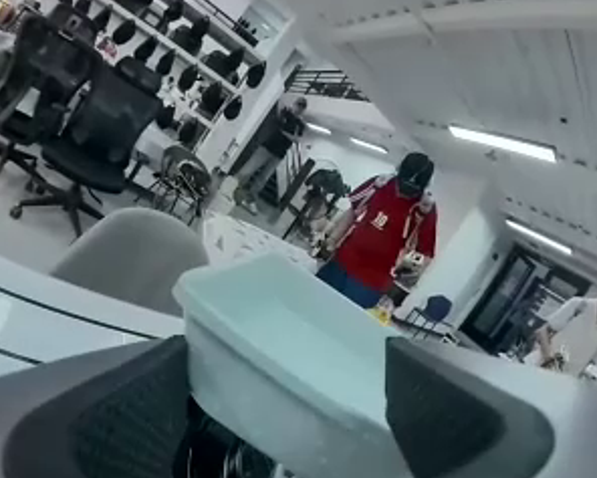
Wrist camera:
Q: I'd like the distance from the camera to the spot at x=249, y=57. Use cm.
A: 266.2 cm.
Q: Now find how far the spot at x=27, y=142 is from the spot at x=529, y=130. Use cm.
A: 440.1 cm.
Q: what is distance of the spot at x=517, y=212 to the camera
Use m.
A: 4.300 m.
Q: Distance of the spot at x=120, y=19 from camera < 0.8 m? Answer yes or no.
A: No.
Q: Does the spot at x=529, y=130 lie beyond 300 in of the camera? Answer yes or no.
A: No.
